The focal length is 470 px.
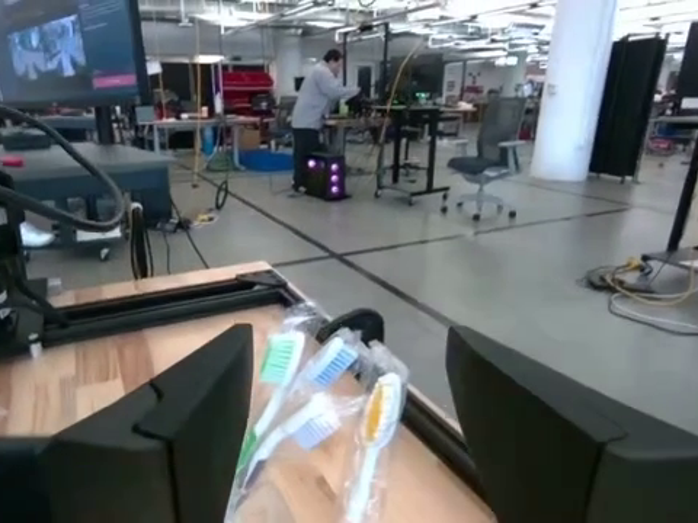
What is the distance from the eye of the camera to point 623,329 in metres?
2.601

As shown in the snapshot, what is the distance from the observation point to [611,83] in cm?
582.9

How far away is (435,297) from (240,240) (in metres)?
1.655

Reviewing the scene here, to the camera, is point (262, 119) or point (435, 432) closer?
point (435, 432)

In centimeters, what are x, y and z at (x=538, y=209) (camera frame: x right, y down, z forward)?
(188.2, -51.6, 491.2)

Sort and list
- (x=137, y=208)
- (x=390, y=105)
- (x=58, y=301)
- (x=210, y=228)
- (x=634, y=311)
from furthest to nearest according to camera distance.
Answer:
(x=390, y=105) > (x=210, y=228) > (x=634, y=311) > (x=137, y=208) > (x=58, y=301)

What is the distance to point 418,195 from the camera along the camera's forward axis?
511.3 centimetres

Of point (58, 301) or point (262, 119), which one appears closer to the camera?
point (58, 301)

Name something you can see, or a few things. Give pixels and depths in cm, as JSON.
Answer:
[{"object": "brush heads", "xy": [316, 424], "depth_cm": 20.1}]

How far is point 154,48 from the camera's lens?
17.583 ft

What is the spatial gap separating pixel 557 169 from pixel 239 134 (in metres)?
3.873

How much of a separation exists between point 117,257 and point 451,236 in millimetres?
2618

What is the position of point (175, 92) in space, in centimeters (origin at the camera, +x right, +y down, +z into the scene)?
(-203.3, -198.0, 534.7)

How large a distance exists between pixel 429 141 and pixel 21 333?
4.820m

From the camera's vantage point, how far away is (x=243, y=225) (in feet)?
13.518

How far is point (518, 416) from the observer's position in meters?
0.078

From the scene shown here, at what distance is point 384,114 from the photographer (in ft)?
16.411

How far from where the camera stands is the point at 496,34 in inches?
226.39
